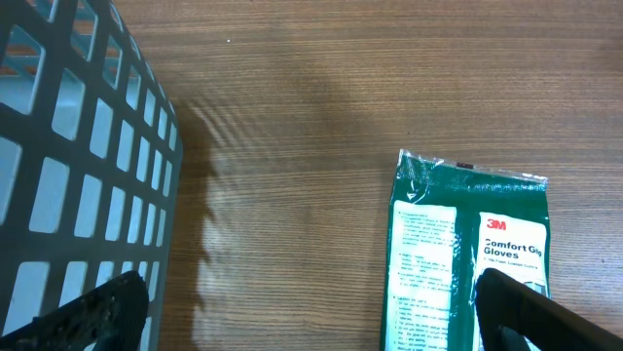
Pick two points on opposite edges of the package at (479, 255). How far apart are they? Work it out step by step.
Actual size ≈ 13.0 cm
Endpoints: (387, 250), (548, 260)
Apparent size = √((548 - 387)² + (260 - 250)²) = 161 px
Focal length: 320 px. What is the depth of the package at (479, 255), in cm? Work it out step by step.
Depth = focal length × actual size / apparent size = 320 × 13.0 / 161 = 25.8 cm
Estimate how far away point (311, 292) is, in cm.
26.1
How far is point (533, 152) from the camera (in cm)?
29.3
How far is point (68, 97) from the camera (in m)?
0.280
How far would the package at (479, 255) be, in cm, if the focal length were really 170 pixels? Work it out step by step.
Depth = focal length × actual size / apparent size = 170 × 13.0 / 161 = 13.7 cm
